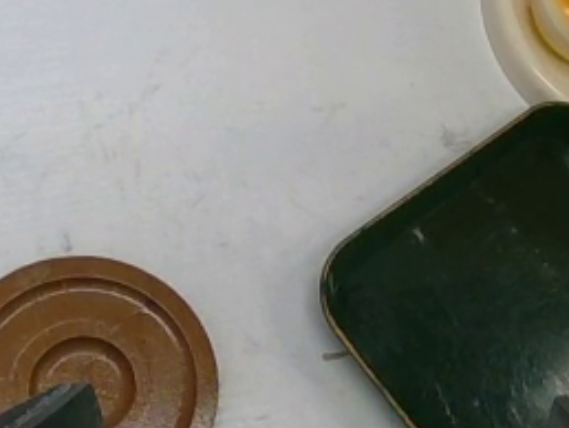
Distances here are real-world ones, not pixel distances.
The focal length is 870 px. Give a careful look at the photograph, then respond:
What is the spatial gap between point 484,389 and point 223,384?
11.8 cm

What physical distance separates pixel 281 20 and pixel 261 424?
0.650 ft

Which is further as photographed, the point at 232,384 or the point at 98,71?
the point at 98,71

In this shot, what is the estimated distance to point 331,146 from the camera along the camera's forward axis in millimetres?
419

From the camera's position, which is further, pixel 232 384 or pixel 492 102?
pixel 492 102

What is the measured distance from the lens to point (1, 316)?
0.351 m

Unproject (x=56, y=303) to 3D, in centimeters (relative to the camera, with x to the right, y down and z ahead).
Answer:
(-9.2, 3.7, 35.8)

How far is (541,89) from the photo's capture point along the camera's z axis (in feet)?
1.451

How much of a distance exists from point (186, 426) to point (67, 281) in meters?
0.077

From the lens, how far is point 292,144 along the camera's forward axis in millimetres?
415

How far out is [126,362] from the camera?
0.357 meters

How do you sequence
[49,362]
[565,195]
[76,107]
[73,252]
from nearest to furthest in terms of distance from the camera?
1. [49,362]
2. [73,252]
3. [76,107]
4. [565,195]

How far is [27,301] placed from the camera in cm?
35.5

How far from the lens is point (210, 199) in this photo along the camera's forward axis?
0.396 meters

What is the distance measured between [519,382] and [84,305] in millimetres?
196

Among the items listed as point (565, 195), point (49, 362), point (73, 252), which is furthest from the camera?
point (565, 195)

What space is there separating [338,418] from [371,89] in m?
0.164

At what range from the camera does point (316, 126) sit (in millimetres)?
421

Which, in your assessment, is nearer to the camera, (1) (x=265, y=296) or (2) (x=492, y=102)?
(1) (x=265, y=296)

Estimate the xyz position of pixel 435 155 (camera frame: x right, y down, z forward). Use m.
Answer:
(0.075, -0.028, 0.428)

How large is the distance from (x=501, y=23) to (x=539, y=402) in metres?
0.195

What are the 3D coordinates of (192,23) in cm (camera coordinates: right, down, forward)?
(-4.3, -9.0, 42.9)

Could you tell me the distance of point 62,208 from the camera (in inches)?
15.02
